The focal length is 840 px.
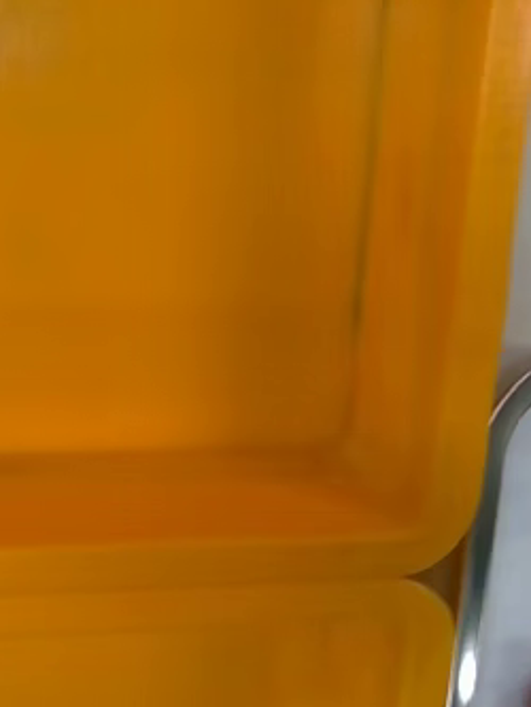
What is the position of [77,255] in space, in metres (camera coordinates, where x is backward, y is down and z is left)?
(-0.282, -0.033, 0.064)

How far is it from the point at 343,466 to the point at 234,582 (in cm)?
7.5

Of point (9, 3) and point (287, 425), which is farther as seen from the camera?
point (287, 425)

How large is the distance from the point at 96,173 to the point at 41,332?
2.26 inches

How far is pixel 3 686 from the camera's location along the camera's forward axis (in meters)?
0.31

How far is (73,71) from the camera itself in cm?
26.8

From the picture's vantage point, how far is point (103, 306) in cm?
28.8

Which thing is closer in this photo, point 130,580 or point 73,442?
point 130,580

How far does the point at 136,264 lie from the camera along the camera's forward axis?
0.29 metres

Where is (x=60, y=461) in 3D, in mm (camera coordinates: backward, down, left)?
(-294, 39, 74)

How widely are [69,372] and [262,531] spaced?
0.296ft

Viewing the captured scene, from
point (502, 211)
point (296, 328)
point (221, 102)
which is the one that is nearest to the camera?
point (502, 211)

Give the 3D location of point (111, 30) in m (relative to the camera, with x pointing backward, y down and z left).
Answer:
(-0.268, -0.103, 0.050)

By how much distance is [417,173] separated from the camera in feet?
0.88

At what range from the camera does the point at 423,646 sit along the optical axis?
0.28 meters

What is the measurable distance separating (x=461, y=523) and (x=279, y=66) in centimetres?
16.0

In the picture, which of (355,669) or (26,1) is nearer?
(26,1)

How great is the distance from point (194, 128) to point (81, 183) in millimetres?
42

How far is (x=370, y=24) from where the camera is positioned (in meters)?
0.29

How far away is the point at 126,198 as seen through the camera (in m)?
0.28

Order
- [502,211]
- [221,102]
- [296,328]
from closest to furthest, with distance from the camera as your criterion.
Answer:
[502,211], [221,102], [296,328]

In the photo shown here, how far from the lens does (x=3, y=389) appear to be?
28.7 centimetres
